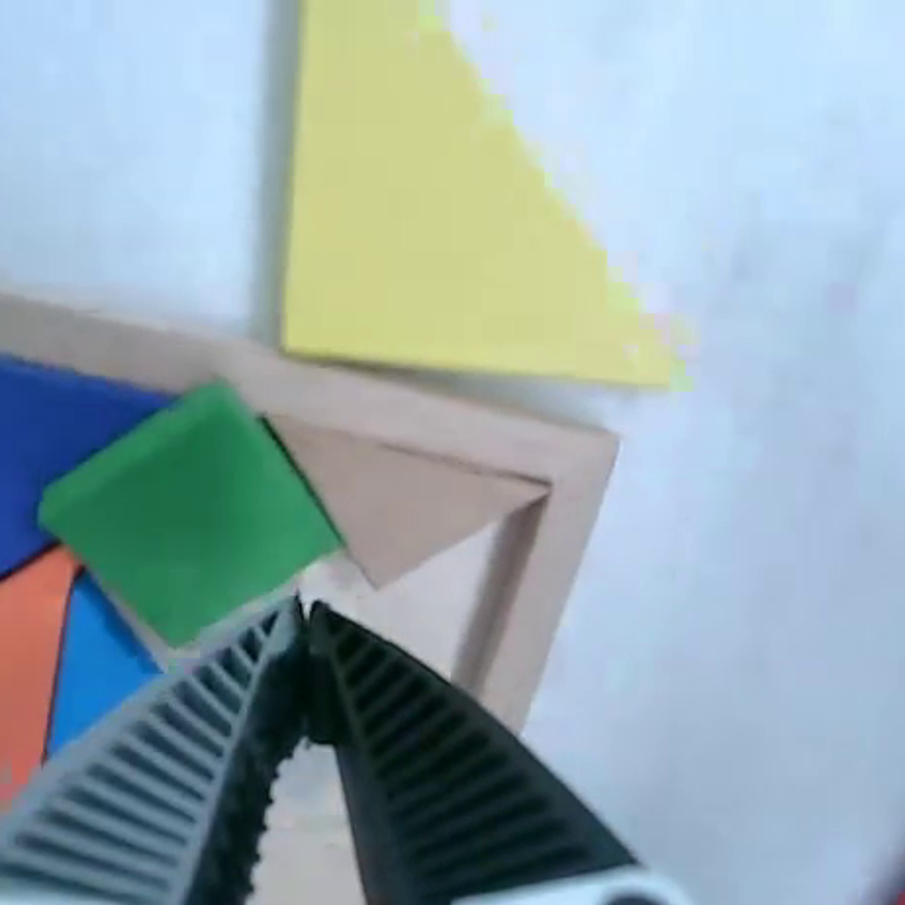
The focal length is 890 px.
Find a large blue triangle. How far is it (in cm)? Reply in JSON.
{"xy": [18, 422], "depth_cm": 13.9}
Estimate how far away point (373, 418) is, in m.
0.141
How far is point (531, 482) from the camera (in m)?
0.146
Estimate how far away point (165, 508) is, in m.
0.140
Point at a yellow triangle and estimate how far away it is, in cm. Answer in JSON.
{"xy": [437, 253], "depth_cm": 13.4}
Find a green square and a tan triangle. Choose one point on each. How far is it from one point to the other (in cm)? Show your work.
Green square: pixel (192, 518), depth ≈ 14.1 cm
Tan triangle: pixel (402, 508), depth ≈ 14.5 cm
Difference across the image ≈ 3.3 cm
Depth difference = 14.5 - 14.1 = 0.4 cm
Straight-line distance = sqrt(difference across the image^2 + depth difference^2) = sqrt(3.3^2 + 0.4^2) = 3.3 cm
